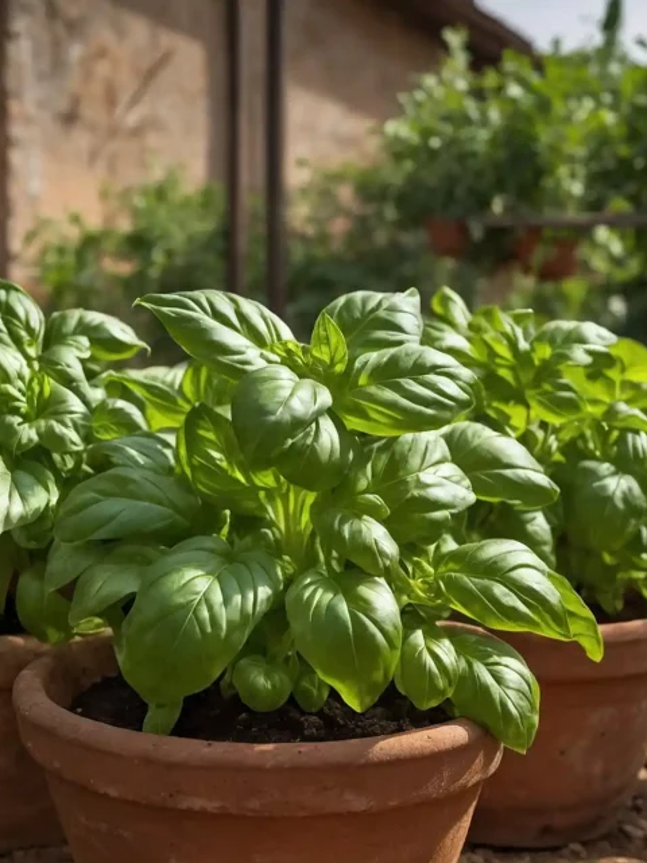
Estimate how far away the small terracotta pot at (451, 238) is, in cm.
631.2
